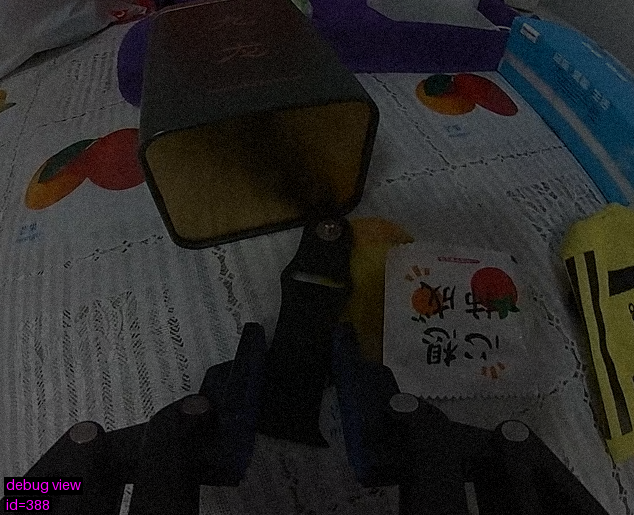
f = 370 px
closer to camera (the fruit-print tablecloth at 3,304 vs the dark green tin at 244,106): dark green tin
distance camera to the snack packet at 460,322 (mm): 130
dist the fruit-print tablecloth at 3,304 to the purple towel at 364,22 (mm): 259
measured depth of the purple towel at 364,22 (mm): 200
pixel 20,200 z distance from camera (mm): 157
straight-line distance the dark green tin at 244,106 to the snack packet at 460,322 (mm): 107
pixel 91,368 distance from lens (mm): 116
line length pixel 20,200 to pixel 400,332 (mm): 207
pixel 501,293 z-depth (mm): 136
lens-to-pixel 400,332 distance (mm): 129
